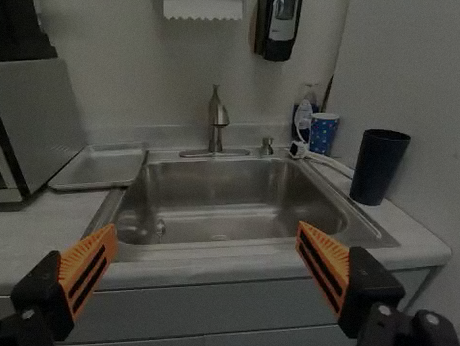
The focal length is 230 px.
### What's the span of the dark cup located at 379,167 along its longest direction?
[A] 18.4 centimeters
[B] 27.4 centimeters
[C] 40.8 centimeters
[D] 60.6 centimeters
[A]

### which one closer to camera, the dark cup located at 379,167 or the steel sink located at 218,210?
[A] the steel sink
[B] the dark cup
[B]

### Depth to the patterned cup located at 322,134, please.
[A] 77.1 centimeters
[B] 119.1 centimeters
[A]

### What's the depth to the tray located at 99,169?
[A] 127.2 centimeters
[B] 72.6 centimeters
[B]

